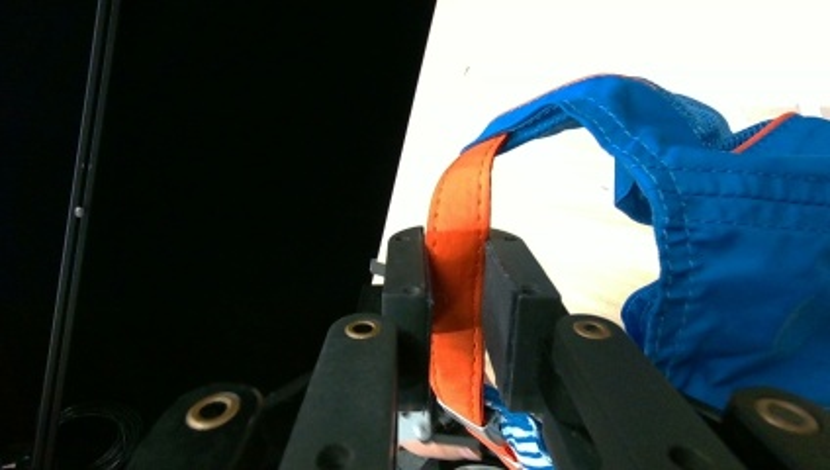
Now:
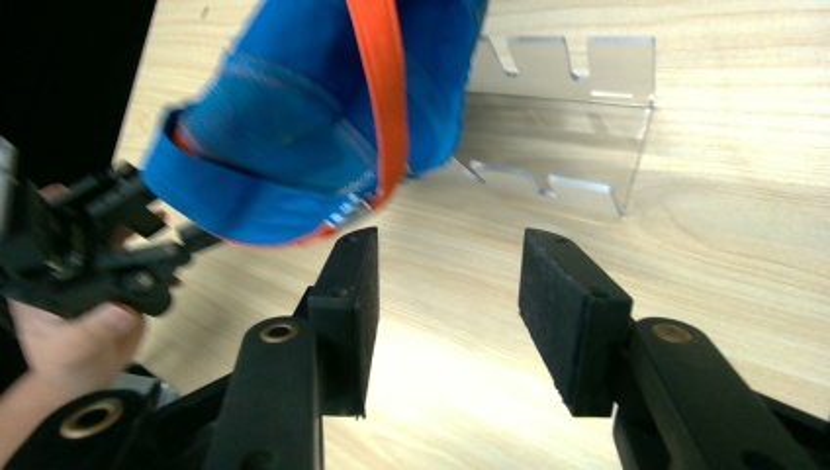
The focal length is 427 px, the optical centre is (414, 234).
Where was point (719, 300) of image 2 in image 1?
out of view
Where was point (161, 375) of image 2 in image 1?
hidden
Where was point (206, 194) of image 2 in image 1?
moved
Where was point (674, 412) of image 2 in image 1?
on the gripper
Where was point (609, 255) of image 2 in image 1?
out of view
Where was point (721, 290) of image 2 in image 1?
out of view
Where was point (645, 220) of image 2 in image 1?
out of view
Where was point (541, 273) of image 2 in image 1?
on the gripper
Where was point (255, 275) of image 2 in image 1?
hidden
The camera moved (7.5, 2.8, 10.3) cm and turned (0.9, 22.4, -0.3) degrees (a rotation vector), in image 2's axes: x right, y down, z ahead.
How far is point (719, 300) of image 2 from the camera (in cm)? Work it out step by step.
Same point in image 1: out of view, so can't triangulate
Depth: about 20.4 cm
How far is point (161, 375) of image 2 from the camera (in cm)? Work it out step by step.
Same point in image 1: hidden, so can't triangulate
Depth: about 41.6 cm
